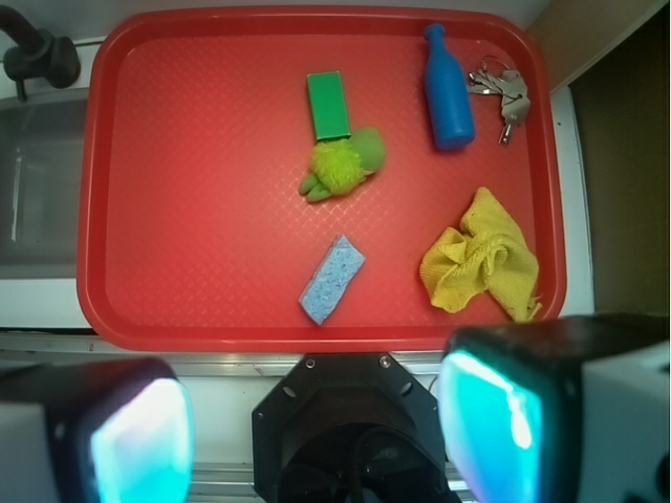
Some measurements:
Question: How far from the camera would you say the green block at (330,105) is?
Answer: about 10.9 in

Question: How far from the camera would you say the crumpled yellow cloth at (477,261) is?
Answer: about 9.5 in

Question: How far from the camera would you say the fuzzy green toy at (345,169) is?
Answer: about 10.4 in

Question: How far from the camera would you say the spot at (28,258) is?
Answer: about 11.5 in

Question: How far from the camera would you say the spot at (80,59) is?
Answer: about 11.9 in

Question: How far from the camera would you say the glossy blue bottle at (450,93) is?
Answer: about 10.8 in

